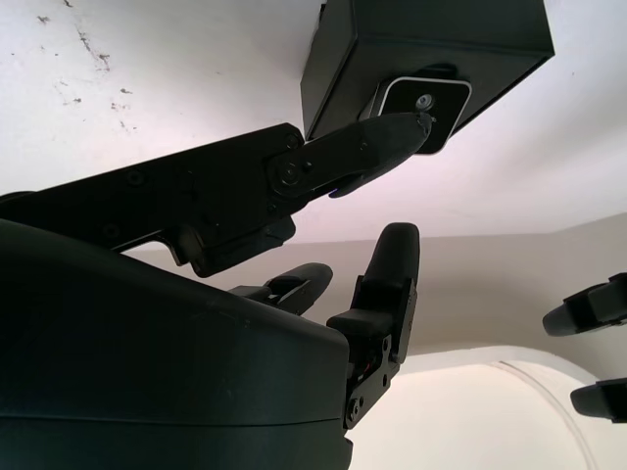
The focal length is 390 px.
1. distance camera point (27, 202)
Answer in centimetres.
6.5 centimetres
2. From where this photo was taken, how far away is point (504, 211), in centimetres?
62.8 centimetres
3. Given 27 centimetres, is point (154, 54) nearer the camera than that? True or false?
True
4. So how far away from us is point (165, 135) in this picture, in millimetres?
275 millimetres
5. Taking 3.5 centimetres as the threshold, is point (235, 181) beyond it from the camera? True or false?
True
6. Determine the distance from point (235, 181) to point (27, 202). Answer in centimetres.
3.8 centimetres
